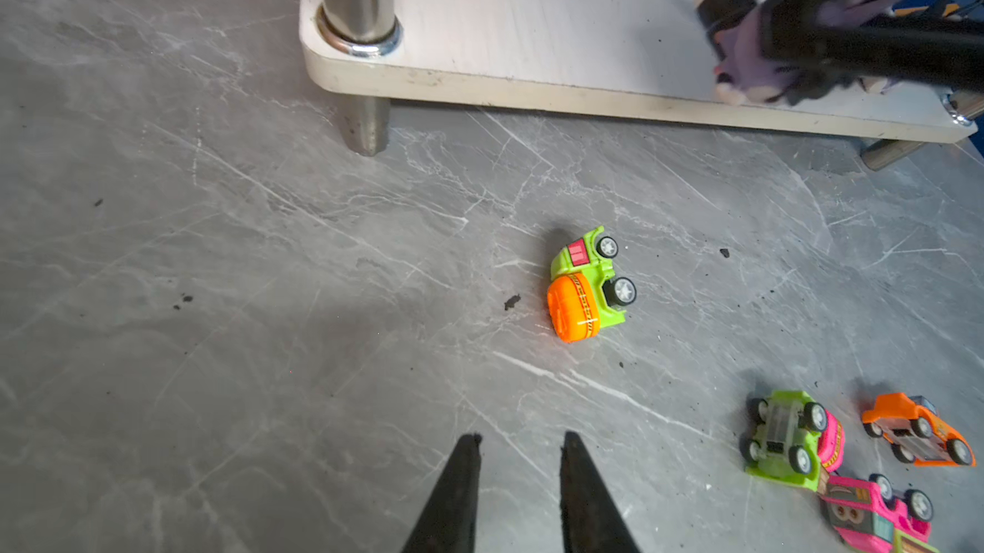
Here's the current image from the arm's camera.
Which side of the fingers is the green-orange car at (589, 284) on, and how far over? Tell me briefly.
From here, 3.5 cm right.
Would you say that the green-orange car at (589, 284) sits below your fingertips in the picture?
No.
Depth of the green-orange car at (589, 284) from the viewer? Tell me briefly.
Somewhere near 18.0 cm.
